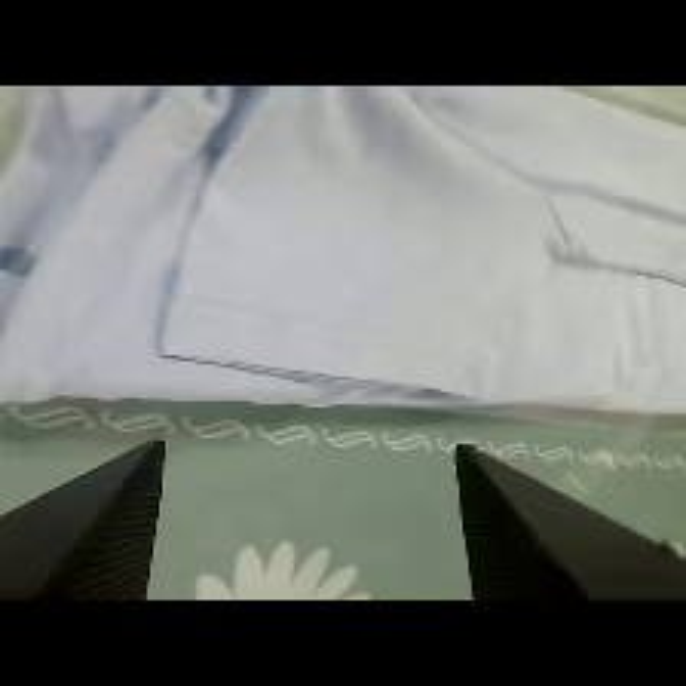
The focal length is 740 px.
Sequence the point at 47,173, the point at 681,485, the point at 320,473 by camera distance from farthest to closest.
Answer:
the point at 681,485 > the point at 320,473 > the point at 47,173

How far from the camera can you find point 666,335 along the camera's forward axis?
44.3cm

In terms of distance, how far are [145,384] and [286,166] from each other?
0.110 metres

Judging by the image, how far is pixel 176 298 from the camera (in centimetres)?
30.4

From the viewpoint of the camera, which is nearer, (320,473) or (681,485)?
(320,473)

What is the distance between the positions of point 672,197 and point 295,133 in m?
0.240

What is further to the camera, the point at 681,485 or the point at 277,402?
the point at 681,485

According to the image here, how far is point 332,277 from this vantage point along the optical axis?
0.335 meters

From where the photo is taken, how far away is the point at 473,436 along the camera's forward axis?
38.9 cm

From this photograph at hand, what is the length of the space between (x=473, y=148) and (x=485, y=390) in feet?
0.406

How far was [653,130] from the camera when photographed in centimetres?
40.9

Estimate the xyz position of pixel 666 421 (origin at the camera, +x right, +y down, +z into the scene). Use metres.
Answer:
(0.215, 0.041, 0.457)

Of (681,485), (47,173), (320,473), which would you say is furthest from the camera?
(681,485)

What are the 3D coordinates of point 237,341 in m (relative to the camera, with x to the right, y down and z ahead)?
(-0.036, -0.006, 0.319)

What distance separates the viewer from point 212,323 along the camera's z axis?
31.3cm

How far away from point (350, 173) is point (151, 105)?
9.2 centimetres

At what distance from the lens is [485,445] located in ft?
1.294

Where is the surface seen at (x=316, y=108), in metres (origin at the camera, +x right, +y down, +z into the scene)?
(-0.001, -0.107, 0.319)

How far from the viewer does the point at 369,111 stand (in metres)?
0.330

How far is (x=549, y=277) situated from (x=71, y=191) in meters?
0.246

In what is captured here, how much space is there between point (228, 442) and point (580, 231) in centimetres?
22.3

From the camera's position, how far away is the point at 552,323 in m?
0.400

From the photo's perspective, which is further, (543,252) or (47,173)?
(543,252)
